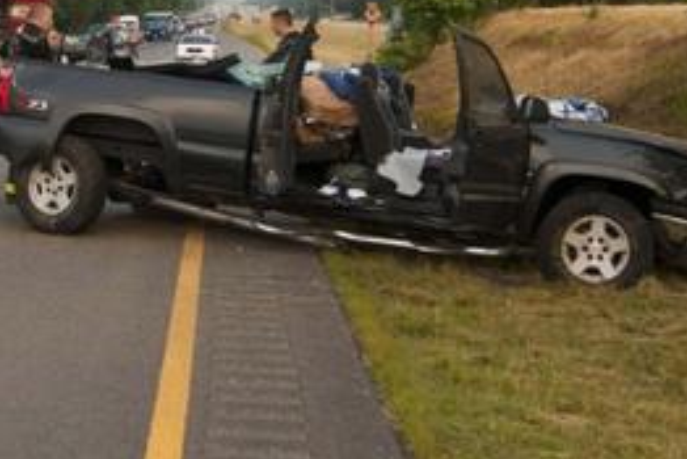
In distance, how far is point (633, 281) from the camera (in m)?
8.05

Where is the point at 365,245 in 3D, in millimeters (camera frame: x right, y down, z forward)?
(149, 109, 9013)

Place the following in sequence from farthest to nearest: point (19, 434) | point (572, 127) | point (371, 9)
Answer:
point (371, 9) → point (572, 127) → point (19, 434)

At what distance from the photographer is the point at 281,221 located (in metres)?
9.07

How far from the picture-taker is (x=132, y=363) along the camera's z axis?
5.88 m

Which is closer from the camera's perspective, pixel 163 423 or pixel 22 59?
pixel 163 423

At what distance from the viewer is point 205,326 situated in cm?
667

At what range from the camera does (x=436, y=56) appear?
34.9 m

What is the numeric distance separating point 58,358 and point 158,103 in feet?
11.0

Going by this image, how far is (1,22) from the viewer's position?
62.5 ft

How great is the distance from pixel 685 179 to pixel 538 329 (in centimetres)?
176

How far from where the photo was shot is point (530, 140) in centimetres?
802

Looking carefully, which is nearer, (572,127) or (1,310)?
(1,310)

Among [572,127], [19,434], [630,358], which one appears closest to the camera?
[19,434]

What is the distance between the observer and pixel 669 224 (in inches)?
318

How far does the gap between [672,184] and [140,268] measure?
348cm

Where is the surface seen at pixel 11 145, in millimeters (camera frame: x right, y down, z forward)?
(-2564, -643, 9152)

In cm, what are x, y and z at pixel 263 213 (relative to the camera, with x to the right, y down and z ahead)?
(-60, -12, 911)

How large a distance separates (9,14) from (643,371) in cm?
1531

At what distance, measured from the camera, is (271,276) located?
26.9ft

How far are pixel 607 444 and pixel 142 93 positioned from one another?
4.98 metres

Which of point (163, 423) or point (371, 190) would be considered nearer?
point (163, 423)

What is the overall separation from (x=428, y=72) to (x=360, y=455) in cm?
2758
